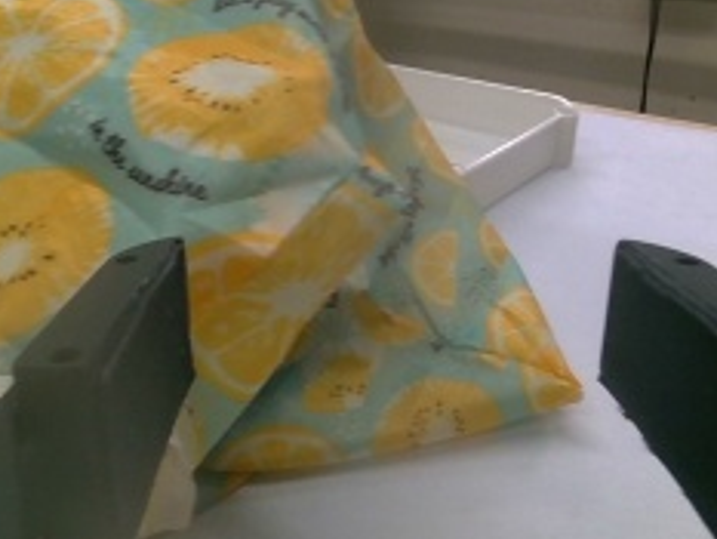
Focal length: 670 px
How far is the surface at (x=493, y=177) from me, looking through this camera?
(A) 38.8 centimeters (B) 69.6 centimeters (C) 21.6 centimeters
(A)
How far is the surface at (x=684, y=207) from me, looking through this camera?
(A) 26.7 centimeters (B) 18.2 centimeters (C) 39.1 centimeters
(C)
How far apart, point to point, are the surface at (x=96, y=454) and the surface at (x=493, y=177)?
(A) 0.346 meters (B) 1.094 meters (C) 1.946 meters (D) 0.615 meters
(A)
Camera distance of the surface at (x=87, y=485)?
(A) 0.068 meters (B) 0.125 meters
(A)
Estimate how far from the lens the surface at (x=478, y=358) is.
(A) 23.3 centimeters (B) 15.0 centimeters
(A)
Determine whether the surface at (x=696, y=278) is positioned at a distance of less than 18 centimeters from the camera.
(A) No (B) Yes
(B)
